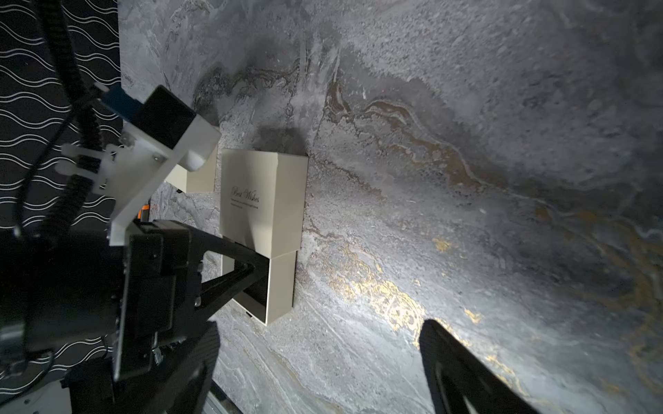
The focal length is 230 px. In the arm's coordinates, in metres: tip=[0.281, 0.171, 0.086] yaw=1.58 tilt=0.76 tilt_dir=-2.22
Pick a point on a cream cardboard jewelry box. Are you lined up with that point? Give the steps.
Cream cardboard jewelry box: pixel (265, 186)
Where the gripper would land, going straight down: (393, 279)
Error right in the picture ≈ -0.091 m
Error up in the picture ≈ 0.060 m
Picture right, in the arm's axes = (cos(yaw), sin(yaw)) = (cos(1.58), sin(1.58)) = (-0.009, 1.000)
Picture up, in the arm's axes = (-sin(yaw), cos(yaw)) = (-1.000, -0.009)
Move = error right × picture right + error up × picture up = -0.091 × (-0.009, 1.000) + 0.060 × (-1.000, -0.009) = (-0.059, -0.092) m
Target = tip + move = (0.281, 0.171) + (-0.059, -0.092) = (0.222, 0.079) m
Distance to move = √((-0.059)² + (-0.092)²) = 0.109 m
Lined up (within 0.02 m)? 0.109 ≥ 0.02, so no
